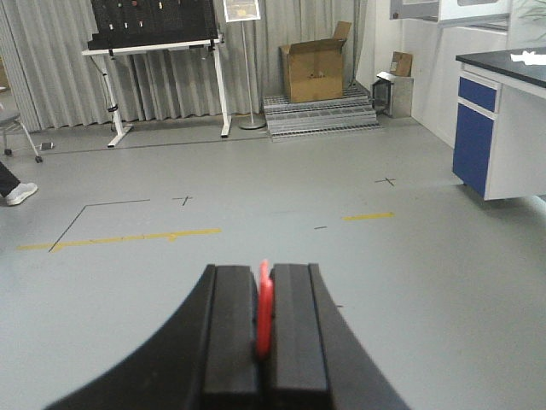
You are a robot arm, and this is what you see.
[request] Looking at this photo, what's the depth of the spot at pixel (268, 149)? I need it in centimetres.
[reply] about 334.4 cm
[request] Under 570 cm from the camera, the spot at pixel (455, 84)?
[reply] yes
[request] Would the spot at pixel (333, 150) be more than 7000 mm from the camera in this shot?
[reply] no
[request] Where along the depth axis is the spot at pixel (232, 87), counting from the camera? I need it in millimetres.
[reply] about 4252 mm
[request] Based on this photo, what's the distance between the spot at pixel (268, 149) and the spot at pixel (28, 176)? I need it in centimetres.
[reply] about 185.3 cm
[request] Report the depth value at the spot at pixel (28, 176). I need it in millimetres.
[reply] about 3253 mm
